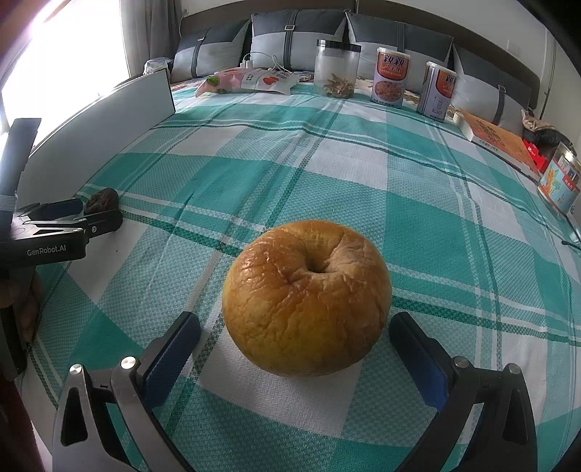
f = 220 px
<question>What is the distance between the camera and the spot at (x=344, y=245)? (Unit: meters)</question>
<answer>0.083 m</answer>
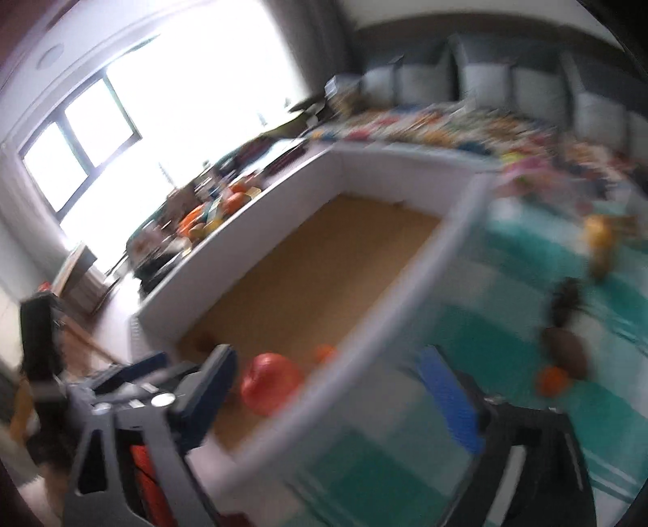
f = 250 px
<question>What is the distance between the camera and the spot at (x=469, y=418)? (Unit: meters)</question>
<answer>0.066 m</answer>
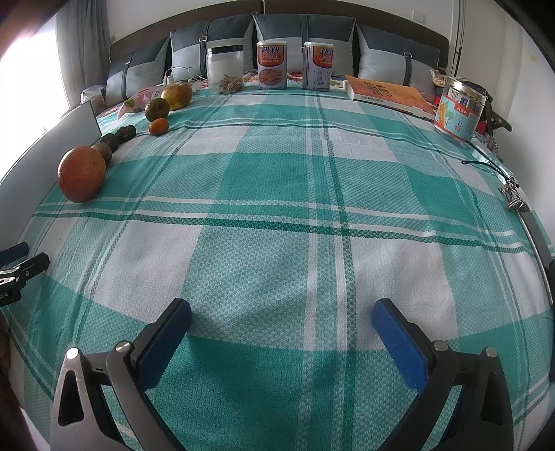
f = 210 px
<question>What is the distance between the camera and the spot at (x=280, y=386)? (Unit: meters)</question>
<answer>0.083 m</answer>
